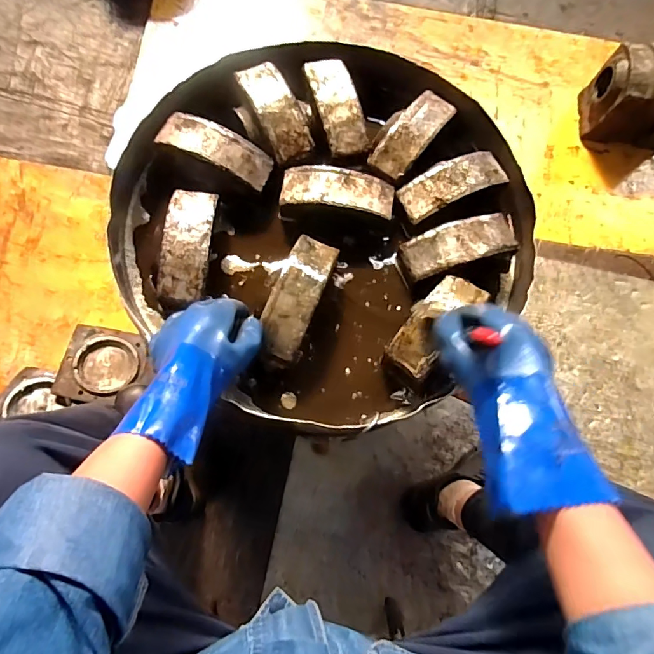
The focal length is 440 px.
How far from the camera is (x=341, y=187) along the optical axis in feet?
2.032

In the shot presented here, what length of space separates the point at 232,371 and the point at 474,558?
66.4 cm

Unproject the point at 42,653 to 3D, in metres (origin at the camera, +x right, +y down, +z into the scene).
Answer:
(-0.154, 0.176, 0.238)

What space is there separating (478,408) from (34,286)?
3.349 feet

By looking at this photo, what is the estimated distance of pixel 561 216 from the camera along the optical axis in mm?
1095

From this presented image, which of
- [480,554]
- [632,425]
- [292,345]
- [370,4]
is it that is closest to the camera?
[292,345]

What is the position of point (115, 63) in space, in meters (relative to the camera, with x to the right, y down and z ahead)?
(-0.572, -0.712, 1.185)

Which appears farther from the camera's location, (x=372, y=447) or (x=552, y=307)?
(x=552, y=307)

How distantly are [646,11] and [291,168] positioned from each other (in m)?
1.450

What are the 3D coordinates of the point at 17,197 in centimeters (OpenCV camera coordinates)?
(-76.2, -32.0, 107.9)

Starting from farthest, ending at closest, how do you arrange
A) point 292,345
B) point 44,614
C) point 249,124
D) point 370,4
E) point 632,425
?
1. point 370,4
2. point 632,425
3. point 249,124
4. point 292,345
5. point 44,614

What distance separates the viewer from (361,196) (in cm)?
62.3

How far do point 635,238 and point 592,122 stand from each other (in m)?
0.323

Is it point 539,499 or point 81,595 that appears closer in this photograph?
point 81,595

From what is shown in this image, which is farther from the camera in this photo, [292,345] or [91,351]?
[91,351]

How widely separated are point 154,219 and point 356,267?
0.304m

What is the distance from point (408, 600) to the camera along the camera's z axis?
82.5cm

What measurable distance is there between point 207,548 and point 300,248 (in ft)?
2.032

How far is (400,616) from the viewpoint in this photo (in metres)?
0.817

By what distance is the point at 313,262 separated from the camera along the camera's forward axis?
58.8cm

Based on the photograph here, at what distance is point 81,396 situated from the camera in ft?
2.880

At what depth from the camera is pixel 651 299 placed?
3.261ft

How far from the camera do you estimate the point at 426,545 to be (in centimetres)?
84.2
